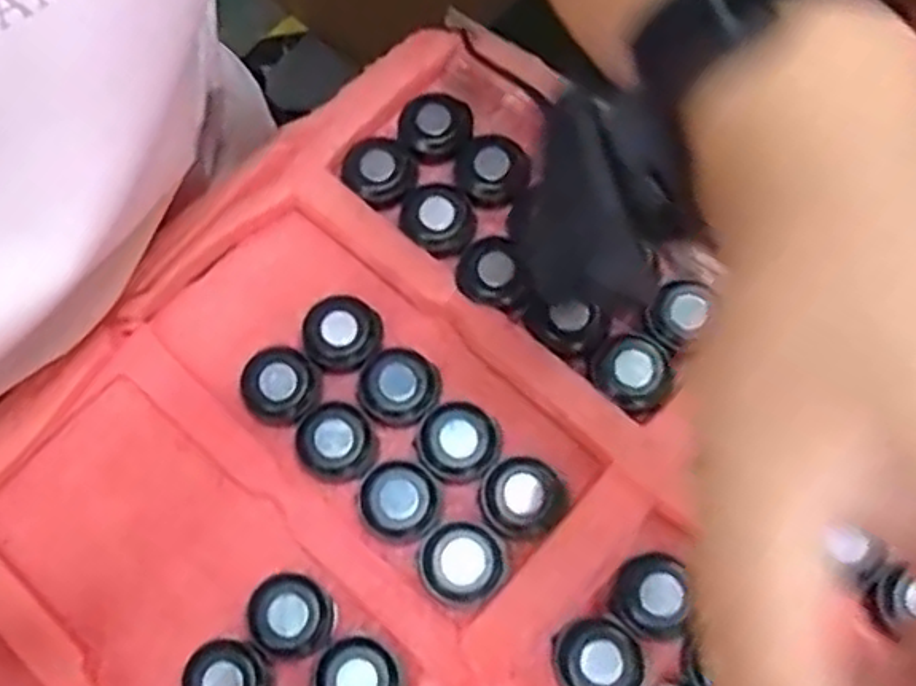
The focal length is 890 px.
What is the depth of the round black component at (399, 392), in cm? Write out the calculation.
Opposite edges: (357, 387), (441, 387)
Physical size ≈ 3.1 cm
Size in the image = 441 - 357 = 84 px
Depth = focal length · physical size / size in the image = 890 · 3.1 / 84 = 32.8 cm
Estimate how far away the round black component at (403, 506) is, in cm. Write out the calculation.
Opposite edges: (358, 501), (439, 501)
Physical size ≈ 2.9 cm
Size in the image = 439 - 358 = 81 px
Depth = focal length · physical size / size in the image = 890 · 2.9 / 81 = 31.9 cm
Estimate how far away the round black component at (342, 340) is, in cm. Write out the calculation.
Opposite edges: (301, 335), (383, 335)
Physical size ≈ 3.2 cm
Size in the image = 383 - 301 = 82 px
Depth = focal length · physical size / size in the image = 890 · 3.2 / 82 = 34.7 cm
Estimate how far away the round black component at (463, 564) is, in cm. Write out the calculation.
Opposite edges: (418, 565), (507, 565)
Physical size ≈ 3.1 cm
Size in the image = 507 - 418 = 89 px
Depth = focal length · physical size / size in the image = 890 · 3.1 / 89 = 31.0 cm
